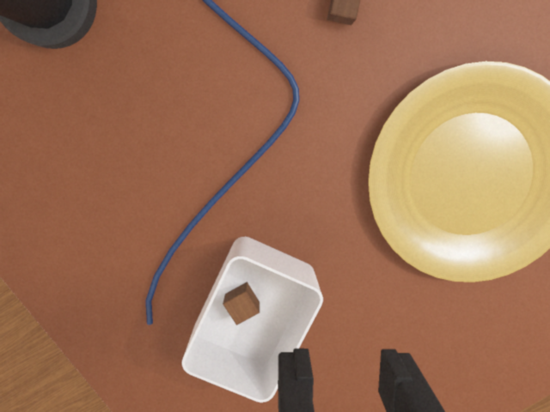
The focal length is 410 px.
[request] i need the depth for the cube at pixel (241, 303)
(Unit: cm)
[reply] roughly 41.9 centimeters
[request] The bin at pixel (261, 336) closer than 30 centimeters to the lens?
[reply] no
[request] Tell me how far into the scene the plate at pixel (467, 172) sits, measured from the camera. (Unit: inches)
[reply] roughly 16.7 inches
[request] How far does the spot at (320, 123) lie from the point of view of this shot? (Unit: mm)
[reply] roughly 416 millimeters
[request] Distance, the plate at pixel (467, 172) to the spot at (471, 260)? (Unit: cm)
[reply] roughly 9.3 centimeters
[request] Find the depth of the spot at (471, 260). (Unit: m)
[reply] roughly 0.435 meters
